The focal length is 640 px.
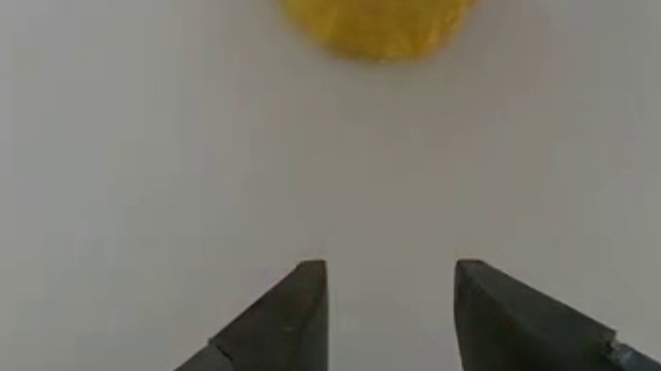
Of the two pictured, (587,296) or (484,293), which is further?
(587,296)

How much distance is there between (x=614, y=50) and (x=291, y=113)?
0.348 feet

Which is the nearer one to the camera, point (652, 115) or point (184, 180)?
point (184, 180)

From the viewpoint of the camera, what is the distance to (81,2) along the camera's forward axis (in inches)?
6.65

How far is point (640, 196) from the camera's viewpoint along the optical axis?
0.584 feet

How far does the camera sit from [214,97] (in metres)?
0.165

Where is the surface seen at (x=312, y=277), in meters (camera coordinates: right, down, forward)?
(-0.003, 0.014, 0.099)

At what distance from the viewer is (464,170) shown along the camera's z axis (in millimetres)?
170

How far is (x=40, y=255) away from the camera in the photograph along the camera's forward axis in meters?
0.141

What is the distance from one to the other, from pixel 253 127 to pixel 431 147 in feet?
0.155

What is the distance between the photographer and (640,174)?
0.593 ft

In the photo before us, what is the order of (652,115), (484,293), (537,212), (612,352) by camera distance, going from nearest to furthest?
(612,352)
(484,293)
(537,212)
(652,115)

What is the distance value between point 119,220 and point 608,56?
0.151 metres

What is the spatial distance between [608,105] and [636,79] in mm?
16

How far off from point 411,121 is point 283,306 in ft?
0.319

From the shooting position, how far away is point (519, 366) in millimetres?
80

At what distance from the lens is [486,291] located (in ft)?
0.305

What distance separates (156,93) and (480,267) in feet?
0.319

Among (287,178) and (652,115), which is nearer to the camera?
(287,178)

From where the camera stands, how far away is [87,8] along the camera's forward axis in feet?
0.553

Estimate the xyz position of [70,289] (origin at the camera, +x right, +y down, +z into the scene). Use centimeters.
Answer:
(-5.7, 2.3, 13.9)

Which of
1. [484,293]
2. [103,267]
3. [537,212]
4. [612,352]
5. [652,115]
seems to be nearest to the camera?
[612,352]

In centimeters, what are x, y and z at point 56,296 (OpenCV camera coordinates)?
(-5.9, 2.4, 13.8)
